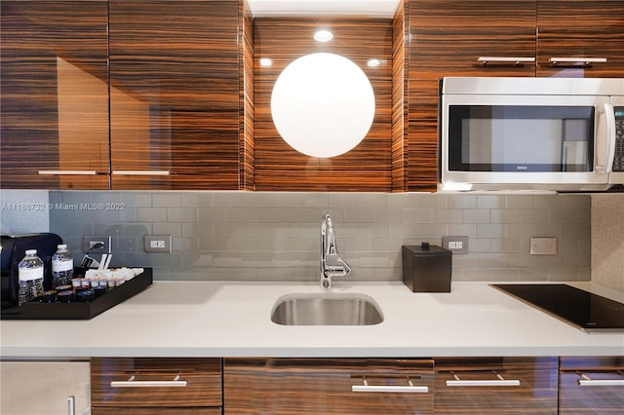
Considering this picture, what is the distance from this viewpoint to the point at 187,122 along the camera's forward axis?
1.37 meters

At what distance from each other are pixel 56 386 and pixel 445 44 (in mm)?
1752

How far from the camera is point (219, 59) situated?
1367mm

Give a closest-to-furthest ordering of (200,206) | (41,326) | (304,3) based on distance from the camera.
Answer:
(41,326), (304,3), (200,206)

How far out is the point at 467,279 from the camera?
177cm

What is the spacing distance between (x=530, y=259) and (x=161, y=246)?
1837mm

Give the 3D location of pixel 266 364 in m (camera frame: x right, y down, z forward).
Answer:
(-0.14, 0.47, 1.06)

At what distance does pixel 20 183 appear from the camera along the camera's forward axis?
137 cm

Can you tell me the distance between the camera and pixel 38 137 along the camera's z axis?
4.46 feet

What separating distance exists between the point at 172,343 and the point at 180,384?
12 centimetres

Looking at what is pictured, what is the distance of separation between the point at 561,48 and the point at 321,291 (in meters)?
1.38

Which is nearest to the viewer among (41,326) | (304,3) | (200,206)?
(41,326)

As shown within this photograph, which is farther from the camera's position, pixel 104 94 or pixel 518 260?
pixel 518 260

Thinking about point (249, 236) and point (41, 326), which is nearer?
point (41, 326)

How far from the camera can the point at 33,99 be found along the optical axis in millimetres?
1355

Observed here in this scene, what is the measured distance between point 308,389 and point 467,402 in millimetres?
484

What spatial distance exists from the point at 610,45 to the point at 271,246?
5.33 feet

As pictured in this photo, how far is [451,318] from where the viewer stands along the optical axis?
1.26 m

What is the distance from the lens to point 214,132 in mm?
1373

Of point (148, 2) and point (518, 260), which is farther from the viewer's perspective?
point (518, 260)

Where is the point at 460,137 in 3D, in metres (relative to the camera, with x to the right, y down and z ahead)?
(0.54, -0.25, 1.28)

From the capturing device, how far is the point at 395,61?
154 cm

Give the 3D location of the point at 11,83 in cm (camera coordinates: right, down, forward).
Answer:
(-115, -48, 135)
